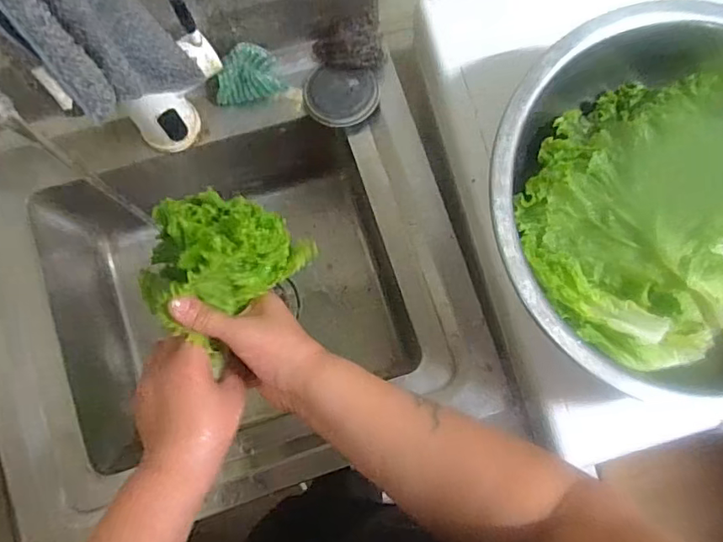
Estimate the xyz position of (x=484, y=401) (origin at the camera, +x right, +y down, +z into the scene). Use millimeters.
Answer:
(133, 141, 584)

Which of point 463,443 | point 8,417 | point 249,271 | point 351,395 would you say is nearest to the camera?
point 463,443

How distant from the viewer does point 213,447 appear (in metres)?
0.422

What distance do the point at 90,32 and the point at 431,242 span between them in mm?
363

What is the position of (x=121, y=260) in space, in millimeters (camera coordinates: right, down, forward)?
(-337, -13, 831)

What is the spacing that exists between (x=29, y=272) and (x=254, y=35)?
1.175ft

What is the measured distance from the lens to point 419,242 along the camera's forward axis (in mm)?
629

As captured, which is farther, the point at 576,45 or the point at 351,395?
the point at 576,45

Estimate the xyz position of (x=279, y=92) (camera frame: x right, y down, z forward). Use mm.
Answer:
(-94, -207, 680)

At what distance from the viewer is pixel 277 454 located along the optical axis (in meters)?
0.640

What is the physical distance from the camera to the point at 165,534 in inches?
14.66

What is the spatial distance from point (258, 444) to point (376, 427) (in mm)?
289

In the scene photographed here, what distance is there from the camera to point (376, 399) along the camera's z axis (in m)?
0.404

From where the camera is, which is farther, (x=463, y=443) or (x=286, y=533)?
(x=286, y=533)

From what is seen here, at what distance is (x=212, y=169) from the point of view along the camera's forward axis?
2.496 feet

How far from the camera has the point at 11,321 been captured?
638 millimetres

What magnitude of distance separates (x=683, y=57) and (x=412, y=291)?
1.195ft

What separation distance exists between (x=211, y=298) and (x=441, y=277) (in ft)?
0.865

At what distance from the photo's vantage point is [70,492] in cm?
60.1

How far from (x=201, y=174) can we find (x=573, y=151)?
18.53 inches

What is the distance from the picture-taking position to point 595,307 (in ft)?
1.670

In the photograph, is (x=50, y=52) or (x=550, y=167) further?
(x=550, y=167)

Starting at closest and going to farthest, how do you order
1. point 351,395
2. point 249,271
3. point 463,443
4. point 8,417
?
point 463,443, point 351,395, point 249,271, point 8,417
